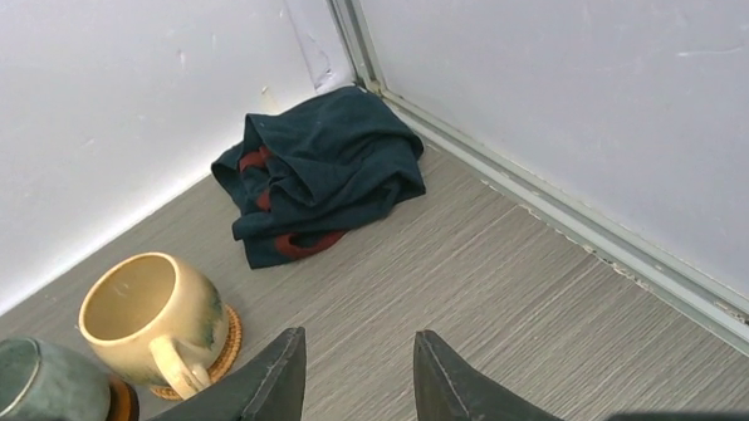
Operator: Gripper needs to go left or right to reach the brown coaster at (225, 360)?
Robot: left
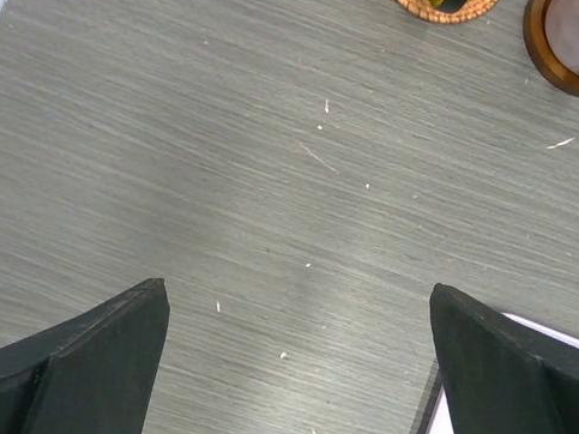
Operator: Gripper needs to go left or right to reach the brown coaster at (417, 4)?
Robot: right
